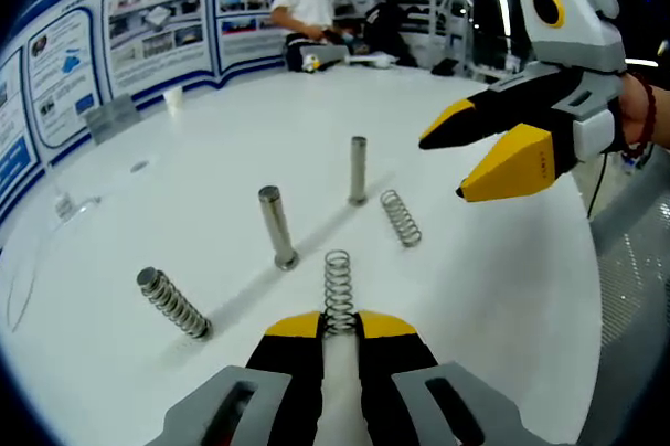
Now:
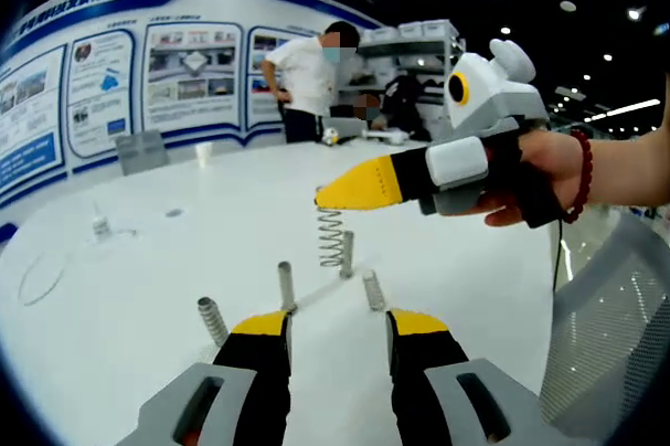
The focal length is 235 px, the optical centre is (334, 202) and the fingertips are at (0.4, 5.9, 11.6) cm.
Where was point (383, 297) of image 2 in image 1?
[416, 226]
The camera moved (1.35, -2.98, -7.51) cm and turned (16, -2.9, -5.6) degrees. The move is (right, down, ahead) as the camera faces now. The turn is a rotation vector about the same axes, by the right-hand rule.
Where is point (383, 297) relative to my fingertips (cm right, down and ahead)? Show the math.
In image 1: (416, 226)
Lens distortion: small
Without the rotation = (416, 226) rotated by (-16, 2.9, 5.6) degrees = (430, 307)
Shift in x = 430 - 383 = 47 px
Pixels from centre = 430 - 334 = 96 px
Depth = (focal length · move right - pixels from centre · move ahead) / shift = (235 · 1.35 - 96 · (-7.51)) / 47 = (317.25 - (-720.96)) / 47 = 1038.21 / 47 = 22.1 cm
Right of the camera ≈ 5.0 cm
Down from the camera ≈ 9.7 cm
From the fingertips = (right, down, depth) - fingertips = (5.0, 9.7, 22.1) - (0.4, 5.9, 11.6) = (4.6, 3.8, 10.5) cm
Between the fingers? no
